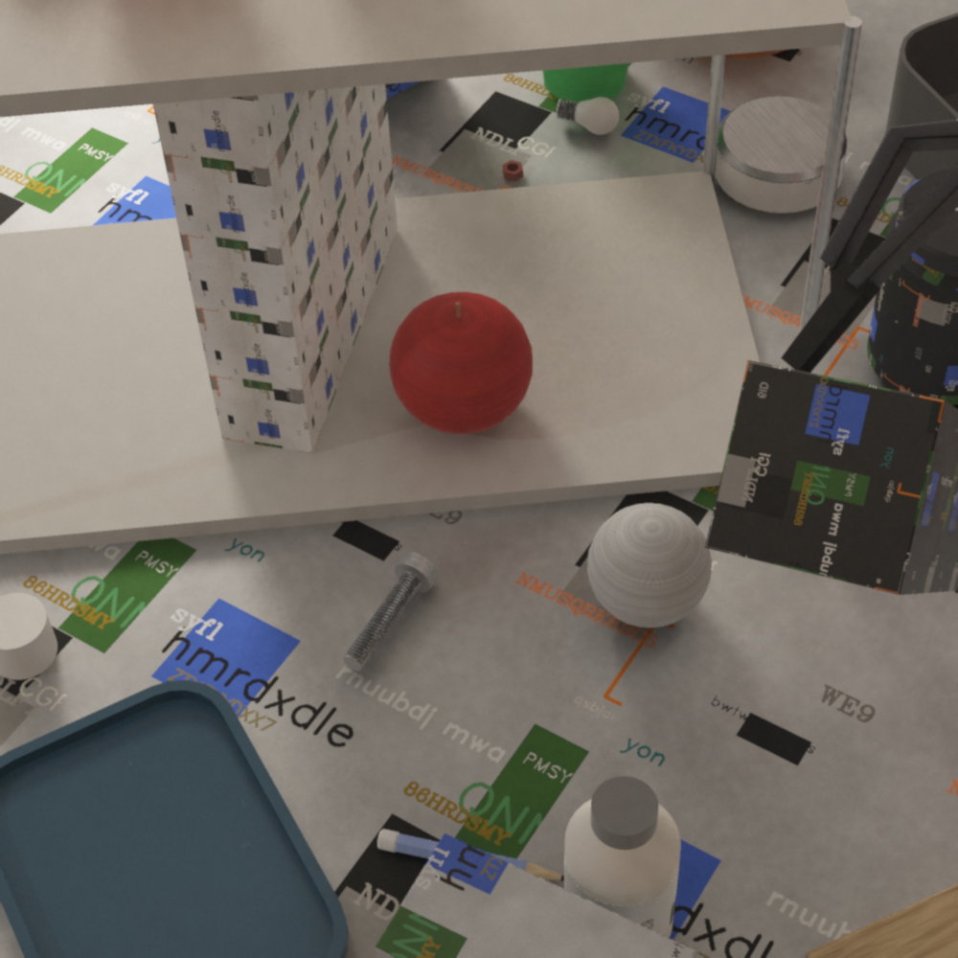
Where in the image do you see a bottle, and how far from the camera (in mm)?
(625, 854), 839 mm

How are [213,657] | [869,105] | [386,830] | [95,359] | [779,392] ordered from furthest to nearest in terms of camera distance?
[869,105] > [95,359] > [213,657] > [386,830] > [779,392]

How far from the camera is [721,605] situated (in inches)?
40.84

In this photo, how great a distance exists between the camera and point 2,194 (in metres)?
1.27

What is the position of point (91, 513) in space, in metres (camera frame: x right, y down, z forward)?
(-0.221, 0.019, 1.077)

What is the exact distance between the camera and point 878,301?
1106mm

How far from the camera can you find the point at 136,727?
995 millimetres

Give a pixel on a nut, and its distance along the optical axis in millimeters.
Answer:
(513, 167), 1268 millimeters

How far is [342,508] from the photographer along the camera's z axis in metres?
1.07

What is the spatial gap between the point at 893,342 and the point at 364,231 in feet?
1.05

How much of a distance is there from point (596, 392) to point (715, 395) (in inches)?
2.77

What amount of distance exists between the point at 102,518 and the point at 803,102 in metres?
0.54

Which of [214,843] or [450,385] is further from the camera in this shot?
[450,385]

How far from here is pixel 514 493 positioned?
1079 mm

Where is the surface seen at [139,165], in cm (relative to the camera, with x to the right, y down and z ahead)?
(-23.2, -21.4, 128.6)

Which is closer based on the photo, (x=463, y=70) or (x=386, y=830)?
(x=463, y=70)

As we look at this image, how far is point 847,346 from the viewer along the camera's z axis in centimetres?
115.9

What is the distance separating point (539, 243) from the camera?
1.21 metres

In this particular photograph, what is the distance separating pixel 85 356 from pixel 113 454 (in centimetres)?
8.4
